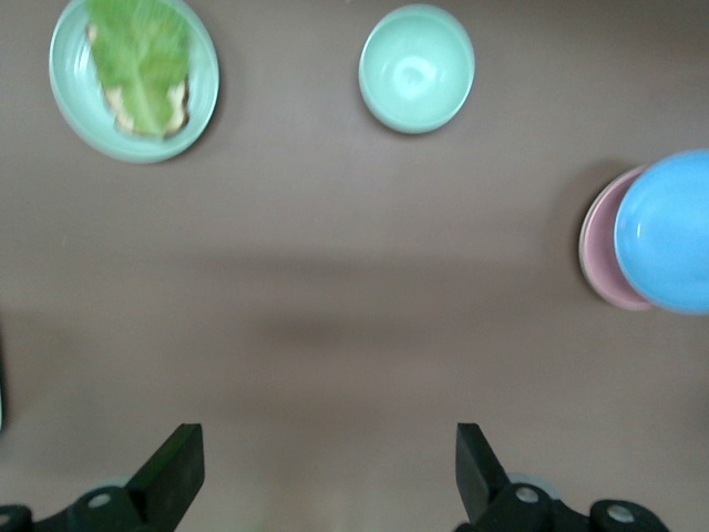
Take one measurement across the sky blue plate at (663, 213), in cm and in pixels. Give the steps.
True size ≈ 18.0 cm
Edges: (661, 161), (661, 306)
Apparent size = 306 - 161 = 145 px
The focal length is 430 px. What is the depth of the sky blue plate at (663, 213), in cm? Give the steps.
Depth = focal length · true size / apparent size = 430 · 18.0 / 145 = 53.4 cm
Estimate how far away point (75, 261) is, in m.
0.585
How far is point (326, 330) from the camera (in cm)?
61.7
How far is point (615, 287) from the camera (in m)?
0.589
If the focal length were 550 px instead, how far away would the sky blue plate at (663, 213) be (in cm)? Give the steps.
Depth = focal length · true size / apparent size = 550 · 18.0 / 145 = 68.3 cm
